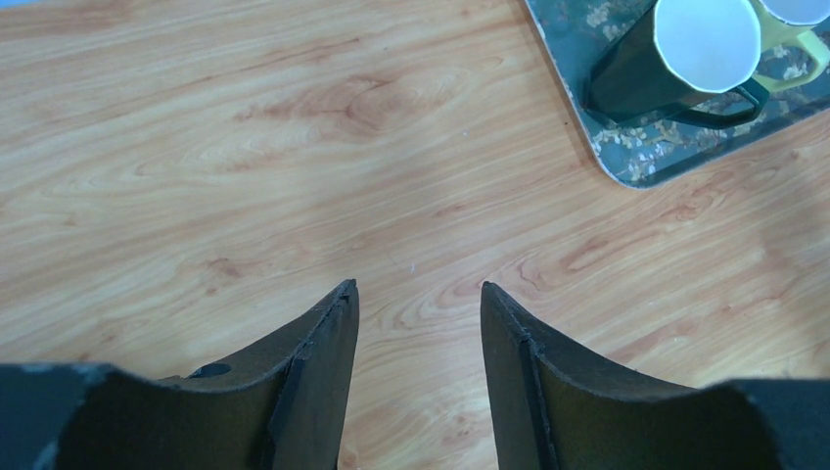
Does a forward translation of 30 centimetres leave the gripper's fingertips short of the point level with the mug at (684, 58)? Answer yes or no.
=> no
On screen, must the mug move down or up to reach the tray at (644, 156)?
=> down
Is the gripper positioned right of where the mug is? Answer yes or no.
=> no
left or right: which way must the tray at (644, 156) be moved to line up with the gripper?
=> left
